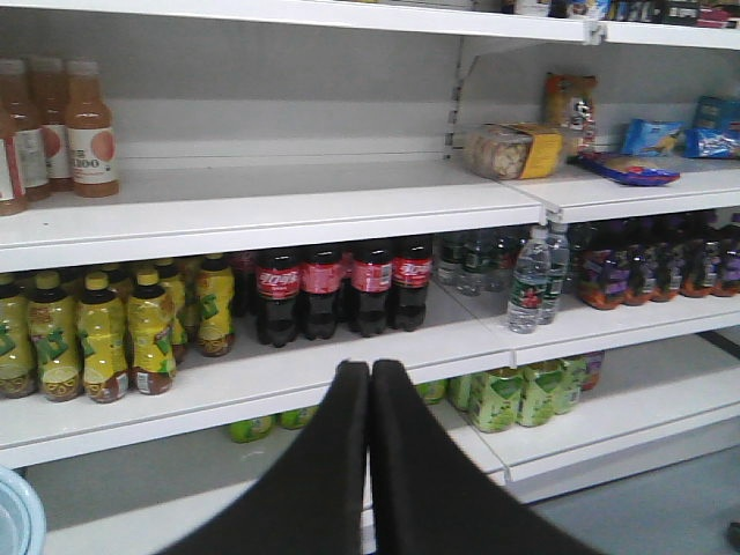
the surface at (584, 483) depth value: 1.3 m.
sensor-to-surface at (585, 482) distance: 1.3 m.
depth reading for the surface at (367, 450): 0.1 m.
